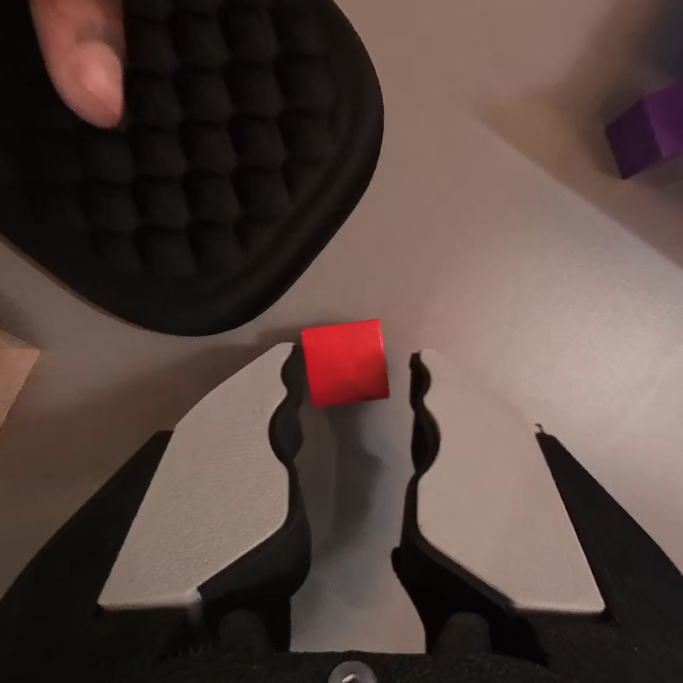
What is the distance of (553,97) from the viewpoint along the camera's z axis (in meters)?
0.17

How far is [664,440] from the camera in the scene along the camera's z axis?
16.3 cm

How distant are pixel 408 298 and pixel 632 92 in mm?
111

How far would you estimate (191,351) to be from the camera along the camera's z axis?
0.531 ft

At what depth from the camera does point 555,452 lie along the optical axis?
0.279ft

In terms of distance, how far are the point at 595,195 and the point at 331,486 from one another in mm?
146

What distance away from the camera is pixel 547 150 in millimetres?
166

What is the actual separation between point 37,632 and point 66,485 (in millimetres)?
120

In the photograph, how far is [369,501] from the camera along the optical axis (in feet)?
0.53

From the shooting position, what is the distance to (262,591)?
6.6cm

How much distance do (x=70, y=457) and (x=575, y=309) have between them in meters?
0.19

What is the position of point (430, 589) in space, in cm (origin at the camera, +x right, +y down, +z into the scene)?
(1.5, 4.1, 6.8)

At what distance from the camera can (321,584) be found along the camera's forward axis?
0.16m

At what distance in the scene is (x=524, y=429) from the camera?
3.60 inches

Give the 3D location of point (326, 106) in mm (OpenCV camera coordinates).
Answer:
(-4, -72, 147)

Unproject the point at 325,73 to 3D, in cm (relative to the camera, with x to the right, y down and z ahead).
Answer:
(-0.5, -8.1, 14.7)
